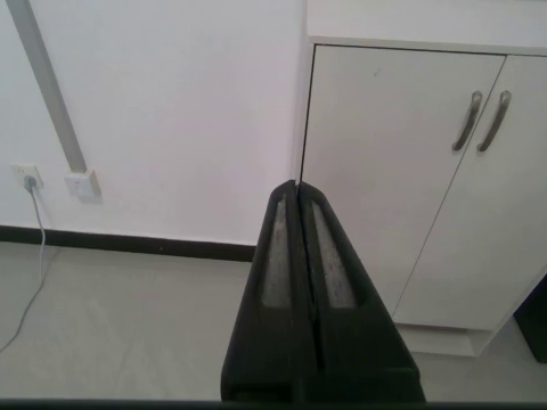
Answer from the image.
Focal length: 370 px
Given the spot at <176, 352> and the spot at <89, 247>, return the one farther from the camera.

The spot at <89, 247> is further away.

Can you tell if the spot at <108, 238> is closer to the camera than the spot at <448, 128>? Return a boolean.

False

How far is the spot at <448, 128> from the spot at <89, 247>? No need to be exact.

Looks like 107 centimetres.

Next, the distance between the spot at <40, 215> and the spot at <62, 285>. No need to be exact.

Around 22 centimetres, point to point.

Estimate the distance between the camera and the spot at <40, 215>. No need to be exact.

I'd estimate 109 centimetres.

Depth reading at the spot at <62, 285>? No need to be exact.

The depth is 106 centimetres.

